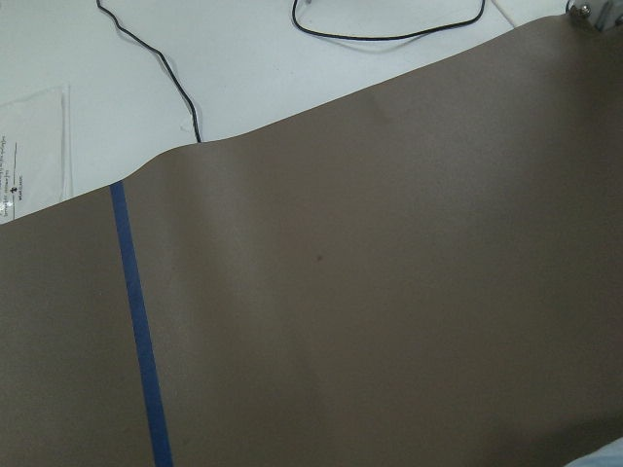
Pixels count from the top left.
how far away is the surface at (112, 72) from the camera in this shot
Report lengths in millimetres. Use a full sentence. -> The estimated depth of the surface at (112, 72) from the camera is 543 millimetres.
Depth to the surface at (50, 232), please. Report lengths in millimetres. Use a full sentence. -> The camera's distance to the surface at (50, 232) comes out to 326 millimetres.
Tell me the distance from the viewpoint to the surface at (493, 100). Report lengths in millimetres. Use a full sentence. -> Looking through the camera, the surface at (493, 100) is about 320 millimetres away.
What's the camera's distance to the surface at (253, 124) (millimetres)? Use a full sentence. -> In this image, the depth of the surface at (253, 124) is roughly 480 millimetres.
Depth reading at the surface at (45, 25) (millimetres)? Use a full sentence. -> From the lens, the surface at (45, 25) is about 600 millimetres away.
